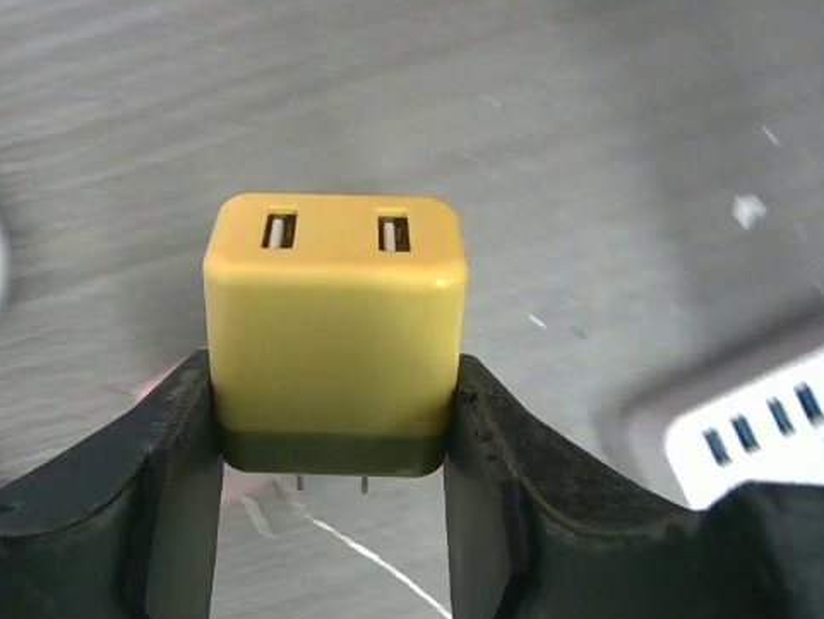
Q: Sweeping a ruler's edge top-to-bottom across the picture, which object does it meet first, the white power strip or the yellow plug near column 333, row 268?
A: the yellow plug
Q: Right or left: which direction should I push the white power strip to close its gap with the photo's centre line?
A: left
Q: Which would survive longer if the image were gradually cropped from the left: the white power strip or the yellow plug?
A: the white power strip
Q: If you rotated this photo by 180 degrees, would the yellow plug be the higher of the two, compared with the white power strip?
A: no
